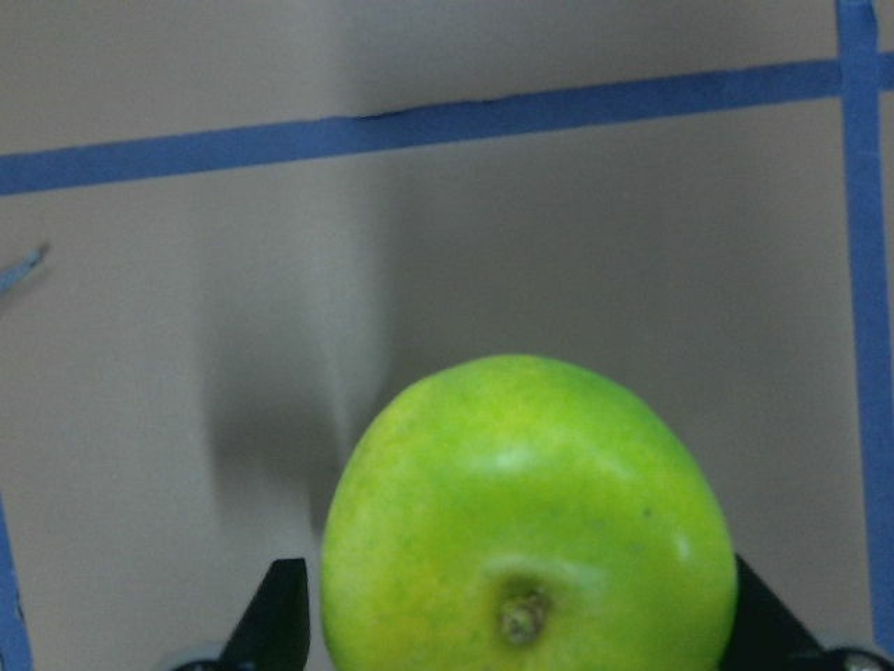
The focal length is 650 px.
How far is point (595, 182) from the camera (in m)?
0.16
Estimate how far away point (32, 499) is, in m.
0.17
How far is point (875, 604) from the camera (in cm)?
17.7
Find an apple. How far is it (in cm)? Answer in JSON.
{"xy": [527, 526], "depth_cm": 12.1}
